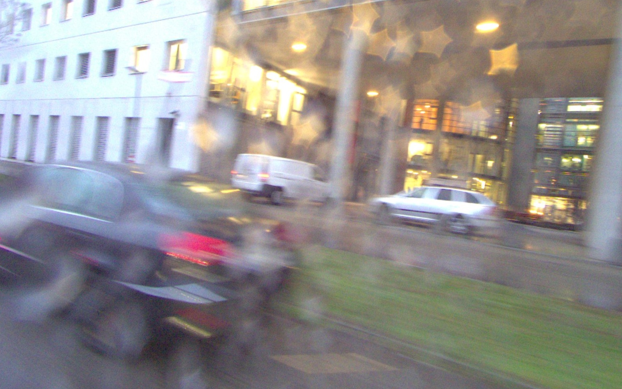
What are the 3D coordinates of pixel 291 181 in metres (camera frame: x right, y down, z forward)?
(-0.81, -0.51, 16.42)

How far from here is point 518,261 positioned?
8.31 meters

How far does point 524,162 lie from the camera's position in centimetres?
4018

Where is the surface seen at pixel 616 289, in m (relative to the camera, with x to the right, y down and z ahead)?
(5.06, 1.51, 6.52)

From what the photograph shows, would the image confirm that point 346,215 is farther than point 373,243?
Yes

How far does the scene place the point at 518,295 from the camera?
5.26m

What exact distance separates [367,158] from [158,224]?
31197 millimetres

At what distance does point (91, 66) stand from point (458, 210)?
20830 millimetres

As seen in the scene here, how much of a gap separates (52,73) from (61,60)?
963 millimetres

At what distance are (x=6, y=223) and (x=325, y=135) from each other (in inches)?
976

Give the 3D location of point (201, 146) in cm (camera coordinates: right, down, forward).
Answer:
(-507, -216, 1850)

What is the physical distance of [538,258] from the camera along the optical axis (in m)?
8.97

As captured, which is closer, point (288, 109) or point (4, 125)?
point (288, 109)

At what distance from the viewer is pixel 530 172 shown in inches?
1571

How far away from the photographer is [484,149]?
41.3 m

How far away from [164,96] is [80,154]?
7.55 meters

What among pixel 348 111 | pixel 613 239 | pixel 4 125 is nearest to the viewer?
pixel 613 239

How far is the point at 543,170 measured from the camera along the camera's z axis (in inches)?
1572

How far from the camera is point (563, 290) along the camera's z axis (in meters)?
5.94

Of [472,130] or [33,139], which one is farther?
[472,130]

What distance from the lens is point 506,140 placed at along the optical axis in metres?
40.8

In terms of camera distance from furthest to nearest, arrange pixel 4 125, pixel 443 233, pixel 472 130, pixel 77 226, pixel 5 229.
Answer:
pixel 472 130 → pixel 4 125 → pixel 443 233 → pixel 5 229 → pixel 77 226

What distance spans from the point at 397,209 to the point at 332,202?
2242mm
